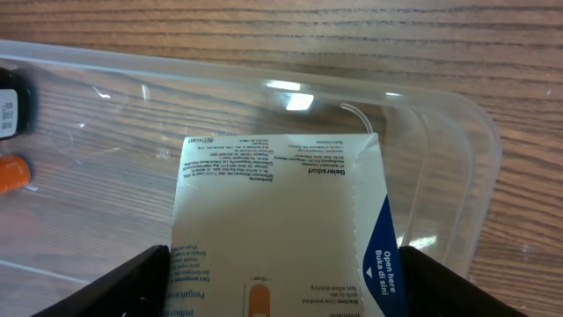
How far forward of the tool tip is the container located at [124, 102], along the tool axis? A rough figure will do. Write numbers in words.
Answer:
Thirteen centimetres
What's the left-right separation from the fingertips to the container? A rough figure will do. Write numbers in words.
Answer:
Left by eleven centimetres
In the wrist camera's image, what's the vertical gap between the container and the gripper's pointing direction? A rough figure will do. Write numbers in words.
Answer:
Up by two centimetres
